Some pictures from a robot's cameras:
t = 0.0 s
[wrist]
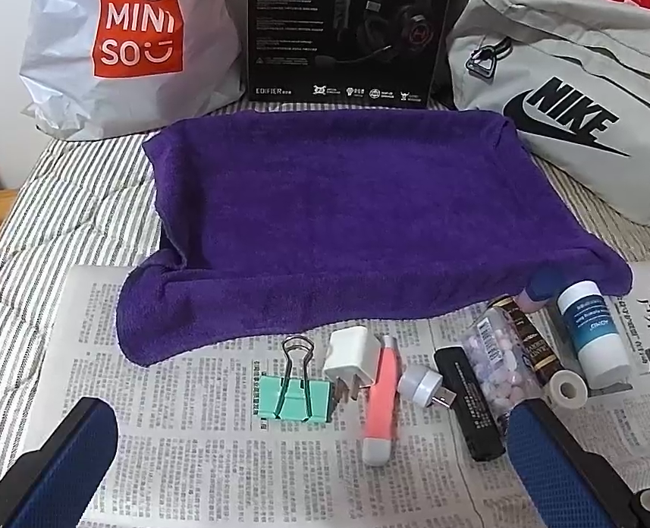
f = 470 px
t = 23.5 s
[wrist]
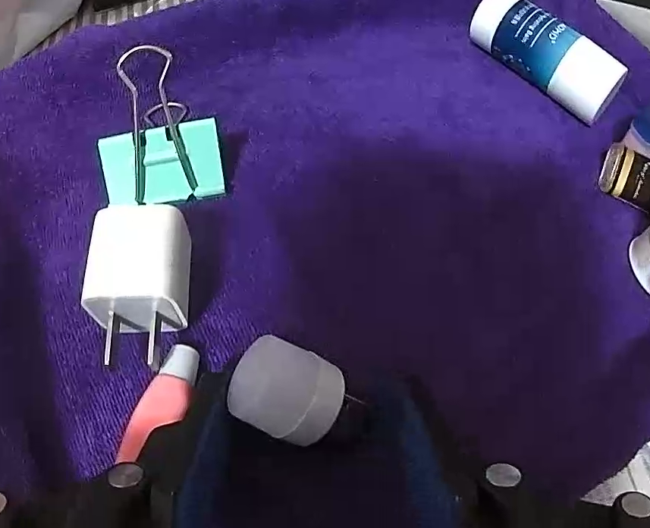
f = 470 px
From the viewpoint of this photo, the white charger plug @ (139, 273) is 11.1 centimetres away.
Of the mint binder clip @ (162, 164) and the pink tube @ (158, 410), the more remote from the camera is the mint binder clip.
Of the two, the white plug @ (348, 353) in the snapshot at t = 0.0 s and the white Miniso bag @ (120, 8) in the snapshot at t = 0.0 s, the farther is the white Miniso bag.
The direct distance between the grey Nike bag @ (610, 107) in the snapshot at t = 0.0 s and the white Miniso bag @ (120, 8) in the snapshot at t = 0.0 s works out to 46.4 centimetres.
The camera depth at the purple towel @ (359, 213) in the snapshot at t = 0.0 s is 38.2 centimetres.
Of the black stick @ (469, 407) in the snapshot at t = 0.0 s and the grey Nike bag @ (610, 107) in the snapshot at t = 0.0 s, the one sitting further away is the grey Nike bag.
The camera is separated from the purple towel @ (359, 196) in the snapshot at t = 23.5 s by 15.7 centimetres.
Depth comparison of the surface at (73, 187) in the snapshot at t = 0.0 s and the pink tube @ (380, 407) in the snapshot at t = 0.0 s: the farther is the surface at (73, 187) in the snapshot at t = 0.0 s.
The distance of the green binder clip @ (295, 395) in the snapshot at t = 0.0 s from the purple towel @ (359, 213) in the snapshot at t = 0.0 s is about 17.4 centimetres.
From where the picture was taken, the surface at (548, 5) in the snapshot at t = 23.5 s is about 21.4 centimetres away.
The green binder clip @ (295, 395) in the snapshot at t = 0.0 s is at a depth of 26.2 centimetres.
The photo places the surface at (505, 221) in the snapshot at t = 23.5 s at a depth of 15.8 centimetres.
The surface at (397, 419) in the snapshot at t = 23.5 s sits 10.4 centimetres from the camera.
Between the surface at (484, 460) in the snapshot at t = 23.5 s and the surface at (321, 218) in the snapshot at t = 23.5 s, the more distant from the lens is the surface at (321, 218) in the snapshot at t = 23.5 s.
